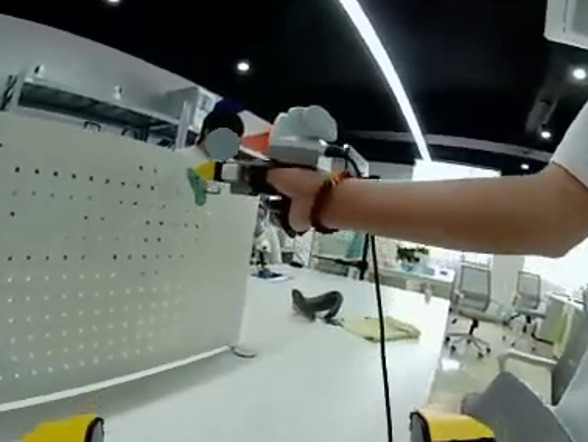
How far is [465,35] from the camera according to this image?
2.420 m

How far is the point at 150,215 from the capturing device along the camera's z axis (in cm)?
45.7

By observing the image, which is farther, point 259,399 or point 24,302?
point 259,399

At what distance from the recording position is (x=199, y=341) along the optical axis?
1.905 ft

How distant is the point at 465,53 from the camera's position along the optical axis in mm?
2724

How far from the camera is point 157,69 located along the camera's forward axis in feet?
10.324

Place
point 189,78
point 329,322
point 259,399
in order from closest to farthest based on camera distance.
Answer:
point 259,399
point 329,322
point 189,78

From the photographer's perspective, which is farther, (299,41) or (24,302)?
(299,41)

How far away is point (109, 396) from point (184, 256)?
26.0cm

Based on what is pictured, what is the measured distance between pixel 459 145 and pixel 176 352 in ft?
17.893

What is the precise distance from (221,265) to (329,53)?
3499 mm

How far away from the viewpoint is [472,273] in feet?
11.770

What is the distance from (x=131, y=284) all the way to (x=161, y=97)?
338.9 cm

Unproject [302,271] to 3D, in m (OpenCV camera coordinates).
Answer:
(0.057, 0.325, 2.114)

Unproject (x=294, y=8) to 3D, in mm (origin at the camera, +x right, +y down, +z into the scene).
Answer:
(73, -1989, 2613)

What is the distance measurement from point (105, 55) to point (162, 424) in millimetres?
3333

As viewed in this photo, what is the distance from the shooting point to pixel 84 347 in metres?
0.367

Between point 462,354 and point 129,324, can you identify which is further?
point 462,354

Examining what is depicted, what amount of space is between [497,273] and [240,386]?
5.454 m

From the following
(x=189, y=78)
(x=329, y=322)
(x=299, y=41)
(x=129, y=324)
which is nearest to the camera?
(x=129, y=324)

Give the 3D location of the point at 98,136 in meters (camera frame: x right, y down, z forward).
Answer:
(-0.249, -0.120, 0.367)

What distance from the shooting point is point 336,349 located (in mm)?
770

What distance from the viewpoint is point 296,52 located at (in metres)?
3.450
